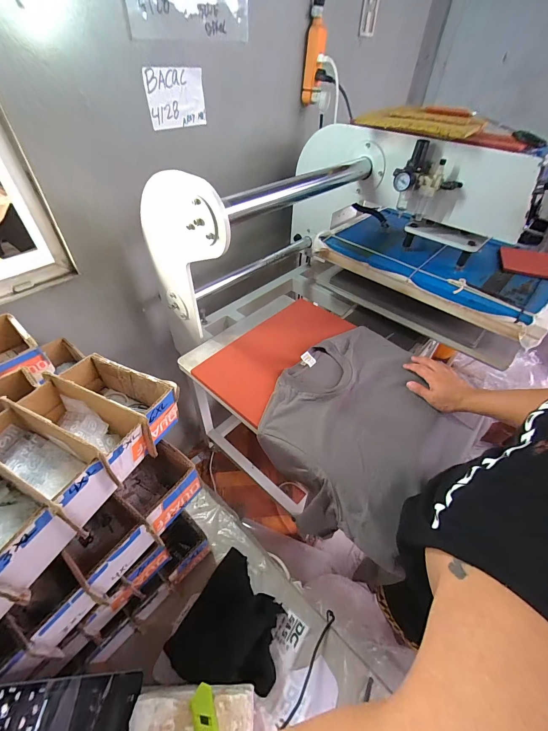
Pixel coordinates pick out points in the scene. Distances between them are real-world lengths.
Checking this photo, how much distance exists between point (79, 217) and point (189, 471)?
0.576 m

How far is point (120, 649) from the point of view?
0.439 metres

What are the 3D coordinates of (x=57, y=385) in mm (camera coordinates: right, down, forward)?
(-298, 28, 412)

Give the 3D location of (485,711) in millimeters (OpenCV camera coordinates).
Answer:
(74, 122, 105)

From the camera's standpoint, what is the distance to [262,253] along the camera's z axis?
119.7 centimetres

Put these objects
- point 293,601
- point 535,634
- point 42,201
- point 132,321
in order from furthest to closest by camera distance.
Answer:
point 132,321 → point 42,201 → point 293,601 → point 535,634

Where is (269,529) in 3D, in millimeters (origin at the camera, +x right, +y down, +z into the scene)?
(-20, 665, 1213)

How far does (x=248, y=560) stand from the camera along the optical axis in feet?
1.751

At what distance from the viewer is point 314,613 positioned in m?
0.489

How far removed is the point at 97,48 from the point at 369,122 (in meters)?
0.569

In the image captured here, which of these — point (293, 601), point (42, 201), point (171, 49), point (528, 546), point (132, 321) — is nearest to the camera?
point (528, 546)

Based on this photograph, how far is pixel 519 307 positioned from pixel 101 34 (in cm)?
98.4

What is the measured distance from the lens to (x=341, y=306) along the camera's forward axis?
1082mm

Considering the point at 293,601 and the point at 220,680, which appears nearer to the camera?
the point at 220,680

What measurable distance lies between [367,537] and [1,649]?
0.439m

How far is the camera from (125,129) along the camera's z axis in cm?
62.7

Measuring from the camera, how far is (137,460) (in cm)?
40.2

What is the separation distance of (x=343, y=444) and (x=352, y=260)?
52.9 cm

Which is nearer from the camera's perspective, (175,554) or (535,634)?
(535,634)

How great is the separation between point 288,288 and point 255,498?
916mm

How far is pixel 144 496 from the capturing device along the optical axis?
44.6 centimetres

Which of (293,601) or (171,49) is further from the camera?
(171,49)

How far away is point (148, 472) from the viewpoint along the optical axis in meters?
0.470
